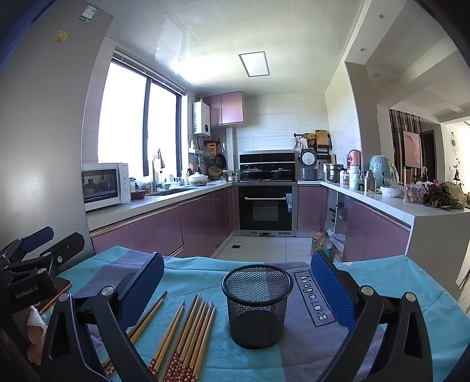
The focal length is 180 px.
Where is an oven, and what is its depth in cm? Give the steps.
Position in the image: (266, 211)
Edges: (235, 208), (296, 209)
Apparent span = sqrt((296 - 235)^2 + (209 - 208)^2) = 61 px
Physical span: about 85.6 cm
Distance from the camera = focal length * physical span / apparent span = 180 * 85.6 / 61 = 252.6 cm
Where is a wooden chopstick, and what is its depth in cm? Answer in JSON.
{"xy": [173, 324], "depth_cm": 22.6}
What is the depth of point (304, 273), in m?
0.357
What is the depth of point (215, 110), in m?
2.696
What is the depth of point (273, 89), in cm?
246.1
